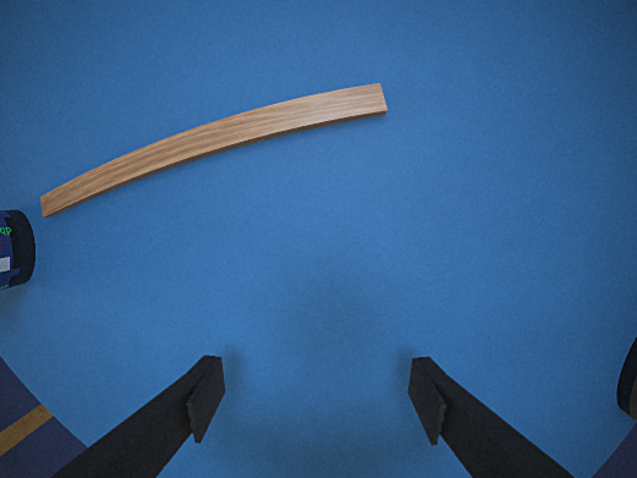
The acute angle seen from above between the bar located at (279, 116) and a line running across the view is 12°.
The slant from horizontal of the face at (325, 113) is 1°.
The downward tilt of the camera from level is 85°.
